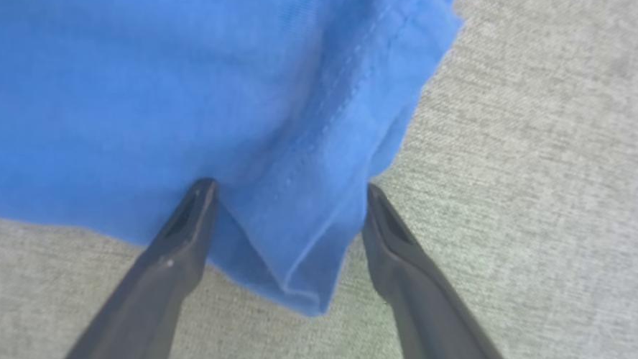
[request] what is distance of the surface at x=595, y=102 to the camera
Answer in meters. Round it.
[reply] 0.10 meters
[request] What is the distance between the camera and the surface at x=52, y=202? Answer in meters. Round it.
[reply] 0.08 meters
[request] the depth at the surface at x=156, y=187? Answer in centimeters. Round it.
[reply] 9 centimeters
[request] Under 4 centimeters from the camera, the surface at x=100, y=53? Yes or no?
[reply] No
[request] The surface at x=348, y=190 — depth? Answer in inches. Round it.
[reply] 3 inches
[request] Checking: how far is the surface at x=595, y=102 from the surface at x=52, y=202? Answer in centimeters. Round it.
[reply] 15 centimeters
